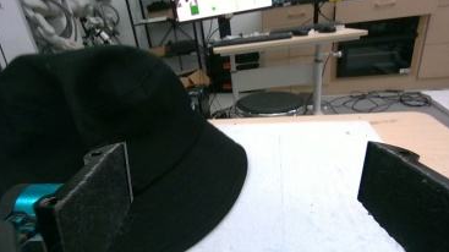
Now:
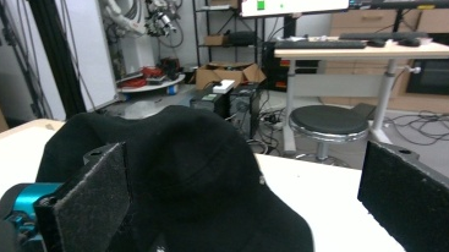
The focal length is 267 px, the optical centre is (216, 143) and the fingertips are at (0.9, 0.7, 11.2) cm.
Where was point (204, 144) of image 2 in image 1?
[135, 70]
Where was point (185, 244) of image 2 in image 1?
[130, 154]
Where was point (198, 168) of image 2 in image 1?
[132, 88]
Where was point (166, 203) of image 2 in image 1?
[109, 121]
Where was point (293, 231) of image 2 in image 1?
[226, 147]
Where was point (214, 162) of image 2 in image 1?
[146, 84]
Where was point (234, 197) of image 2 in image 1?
[169, 116]
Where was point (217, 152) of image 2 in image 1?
[147, 76]
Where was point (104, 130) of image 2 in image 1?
[43, 62]
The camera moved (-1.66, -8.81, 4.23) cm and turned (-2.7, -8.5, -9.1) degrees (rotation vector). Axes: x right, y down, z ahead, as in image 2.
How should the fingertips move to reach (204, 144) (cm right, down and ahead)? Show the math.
In image 1: (135, 70)
Lens distortion: small
With the camera's turn undone = (135, 70) rotated by (2.7, 8.5, 9.1) degrees = (189, 50)
Shift in y = 50 - 144 = -94 px
Pixels from centre = 50 - 143 = -93 px
Depth = (focal length * move down - pixels from centre * move ahead) / shift = (267 * (-8.81) - (-93) * 4.23) / (-94) = (-2352.27 - (-393.39)) / (-94) = -1958.88 / (-94) = 20.8 cm
Right of the camera = (x - centre x) * depth / focal length = (204 - 216) * 20.8 / 267 = -0.9 cm
Down from the camera = (y - centre y) * depth / focal length = (144 - 143) * 20.8 / 267 = 0.1 cm
Offset = (right, down, depth) - fingertips = (-0.9, 0.1, 20.8) - (0.9, 0.7, 11.2) = (-1.8, -0.6, 9.6) cm
Between the fingers? no
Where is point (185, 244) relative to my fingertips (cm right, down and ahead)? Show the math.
In image 1: (130, 154)
Lens distortion: small
With the camera's turn undone = (130, 154) rotated by (2.7, 8.5, 9.1) degrees = (172, 131)
Shift in y = 131 - 244 = -113 px
Pixels from centre = 131 - 143 = -12 px
Depth = (focal length * move down - pixels from centre * move ahead) / shift = (267 * (-8.81) - (-12) * 4.23) / (-113) = (-2352.27 - (-50.76)) / (-113) = -2301.51 / (-113) = 20.4 cm
Right of the camera = (x - centre x) * depth / focal length = (185 - 216) * 20.4 / 267 = -2.4 cm
Down from the camera = (y - centre y) * depth / focal length = (244 - 143) * 20.4 / 267 = 7.7 cm
Offset = (right, down, depth) - fingertips = (-2.4, 7.7, 20.4) - (0.9, 0.7, 11.2) = (-3.3, 7.0, 9.2) cm
Between the fingers? no
